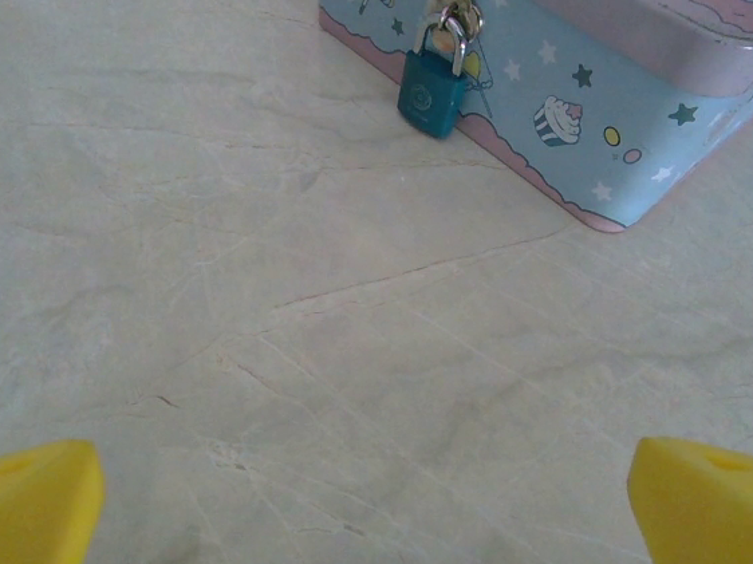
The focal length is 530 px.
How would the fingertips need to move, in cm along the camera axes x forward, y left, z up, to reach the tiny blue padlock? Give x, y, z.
(9.5, -2.5, 10.3)

